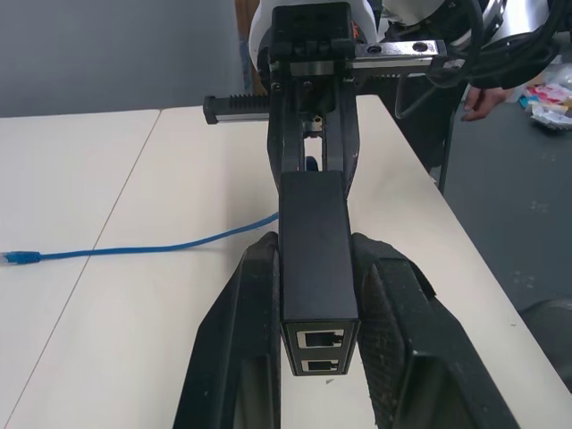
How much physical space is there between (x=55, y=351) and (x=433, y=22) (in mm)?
375

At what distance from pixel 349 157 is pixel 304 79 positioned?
1.81 inches

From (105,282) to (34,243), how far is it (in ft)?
0.351

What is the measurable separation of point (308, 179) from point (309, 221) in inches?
0.69

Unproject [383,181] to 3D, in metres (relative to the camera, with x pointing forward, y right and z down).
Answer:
(0.415, 0.115, -0.040)

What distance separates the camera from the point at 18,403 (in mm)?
245

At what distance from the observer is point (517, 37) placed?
0.800 ft

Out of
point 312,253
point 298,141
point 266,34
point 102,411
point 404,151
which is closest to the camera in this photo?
point 312,253

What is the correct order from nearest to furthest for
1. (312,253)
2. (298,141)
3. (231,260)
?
(312,253) → (298,141) → (231,260)

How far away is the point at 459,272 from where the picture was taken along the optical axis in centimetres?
31.6

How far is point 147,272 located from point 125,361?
0.086 meters

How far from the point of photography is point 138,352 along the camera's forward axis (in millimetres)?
269

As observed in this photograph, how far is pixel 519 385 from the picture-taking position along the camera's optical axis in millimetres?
239

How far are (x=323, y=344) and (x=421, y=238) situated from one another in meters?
0.289

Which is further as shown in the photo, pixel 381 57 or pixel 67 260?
pixel 67 260

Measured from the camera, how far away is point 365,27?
0.178 metres

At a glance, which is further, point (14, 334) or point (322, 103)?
point (14, 334)

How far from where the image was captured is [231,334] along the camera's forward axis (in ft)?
0.205

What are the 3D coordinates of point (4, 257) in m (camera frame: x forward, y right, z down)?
(0.346, -0.280, 0.042)

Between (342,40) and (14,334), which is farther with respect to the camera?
(14,334)

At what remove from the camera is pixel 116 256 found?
0.343 metres

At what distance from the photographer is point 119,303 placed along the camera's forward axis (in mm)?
304

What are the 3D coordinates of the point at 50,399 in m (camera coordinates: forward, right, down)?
(0.247, -0.167, 0.130)
